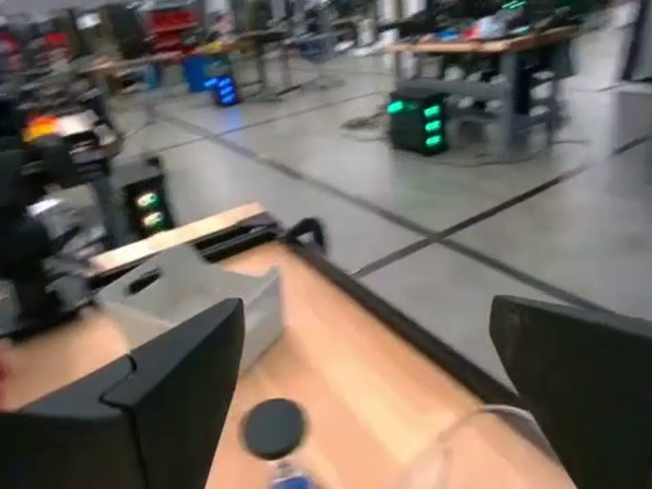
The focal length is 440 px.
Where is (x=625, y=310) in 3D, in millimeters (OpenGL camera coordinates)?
(1182, -260, -1718)

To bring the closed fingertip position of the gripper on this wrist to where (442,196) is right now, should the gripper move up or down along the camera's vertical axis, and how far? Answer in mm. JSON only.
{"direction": "up", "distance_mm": 339}

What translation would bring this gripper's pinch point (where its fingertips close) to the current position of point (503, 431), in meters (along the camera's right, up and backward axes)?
(0.143, -0.145, -0.274)

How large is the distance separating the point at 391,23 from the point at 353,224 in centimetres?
231.5

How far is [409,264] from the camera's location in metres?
2.251

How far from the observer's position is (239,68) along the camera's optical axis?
6331 mm

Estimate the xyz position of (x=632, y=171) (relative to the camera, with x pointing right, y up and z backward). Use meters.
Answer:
(1.989, 0.472, -2.823)

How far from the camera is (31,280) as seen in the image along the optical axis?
60.0 cm

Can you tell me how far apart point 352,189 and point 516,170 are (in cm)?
118.2

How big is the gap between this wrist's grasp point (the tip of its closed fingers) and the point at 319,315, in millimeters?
461

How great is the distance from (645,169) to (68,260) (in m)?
3.299

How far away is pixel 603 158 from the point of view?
121.72 inches

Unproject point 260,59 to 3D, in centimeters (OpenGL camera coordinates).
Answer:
(-94.9, 267.4, -635.6)

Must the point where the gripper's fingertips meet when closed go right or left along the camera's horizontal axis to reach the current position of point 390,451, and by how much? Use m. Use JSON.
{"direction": "right", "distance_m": 0.044}

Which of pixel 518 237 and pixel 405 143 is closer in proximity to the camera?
pixel 518 237

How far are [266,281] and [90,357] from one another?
0.241 meters

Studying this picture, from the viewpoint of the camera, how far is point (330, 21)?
233.61 inches

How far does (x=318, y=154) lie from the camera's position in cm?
410.1

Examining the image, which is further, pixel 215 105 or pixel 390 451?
pixel 215 105

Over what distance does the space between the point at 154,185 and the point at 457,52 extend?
98.04 inches

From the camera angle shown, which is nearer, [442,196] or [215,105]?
[442,196]

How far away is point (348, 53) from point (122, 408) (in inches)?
274.29

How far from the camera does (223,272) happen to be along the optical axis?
1.932ft

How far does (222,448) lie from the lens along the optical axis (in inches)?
16.08

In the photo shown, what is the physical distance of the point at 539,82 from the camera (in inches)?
129.98

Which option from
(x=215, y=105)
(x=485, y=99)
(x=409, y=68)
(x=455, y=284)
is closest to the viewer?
(x=455, y=284)

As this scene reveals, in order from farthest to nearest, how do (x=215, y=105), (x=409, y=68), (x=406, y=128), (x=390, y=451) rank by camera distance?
1. (x=215, y=105)
2. (x=409, y=68)
3. (x=406, y=128)
4. (x=390, y=451)
